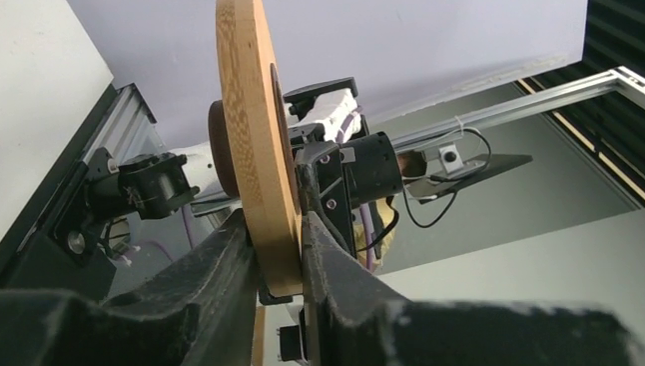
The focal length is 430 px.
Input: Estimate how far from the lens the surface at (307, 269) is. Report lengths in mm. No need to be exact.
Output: 100 millimetres.
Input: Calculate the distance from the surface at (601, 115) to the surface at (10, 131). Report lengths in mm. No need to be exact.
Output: 3523 millimetres.
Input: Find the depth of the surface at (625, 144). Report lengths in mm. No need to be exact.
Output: 2992 millimetres.
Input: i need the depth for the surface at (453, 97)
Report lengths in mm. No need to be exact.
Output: 1007 millimetres.
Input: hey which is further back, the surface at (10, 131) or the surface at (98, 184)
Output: The surface at (98, 184).
